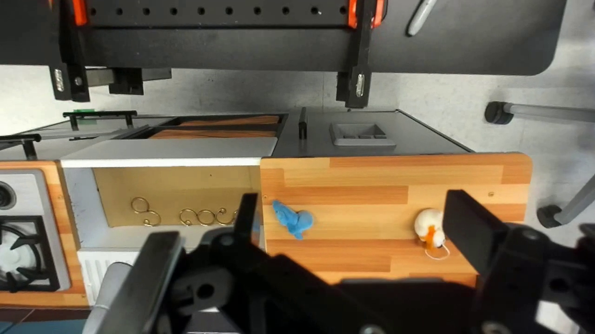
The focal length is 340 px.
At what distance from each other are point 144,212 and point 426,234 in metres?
0.517

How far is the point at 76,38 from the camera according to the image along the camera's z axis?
0.339 meters

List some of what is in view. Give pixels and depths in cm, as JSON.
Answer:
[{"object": "toy", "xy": [427, 222], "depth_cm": 52.5}]

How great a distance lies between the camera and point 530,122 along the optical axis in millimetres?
1063

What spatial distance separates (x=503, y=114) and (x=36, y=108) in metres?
1.479

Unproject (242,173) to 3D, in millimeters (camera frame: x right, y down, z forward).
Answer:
(-102, 9, 627)

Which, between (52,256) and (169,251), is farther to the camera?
(52,256)

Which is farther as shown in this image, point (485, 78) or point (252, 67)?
point (485, 78)

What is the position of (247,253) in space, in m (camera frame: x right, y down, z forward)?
(-0.016, 0.027, 0.106)

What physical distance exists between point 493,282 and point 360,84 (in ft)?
0.908

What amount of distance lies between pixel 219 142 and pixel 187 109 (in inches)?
19.34

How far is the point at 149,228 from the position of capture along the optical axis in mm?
669

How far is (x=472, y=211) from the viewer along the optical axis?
0.137m

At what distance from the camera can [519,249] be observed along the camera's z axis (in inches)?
4.17

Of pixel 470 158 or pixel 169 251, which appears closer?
pixel 169 251

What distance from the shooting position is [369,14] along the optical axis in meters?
0.326

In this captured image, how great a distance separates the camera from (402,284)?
95mm

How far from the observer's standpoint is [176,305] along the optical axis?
0.105 meters
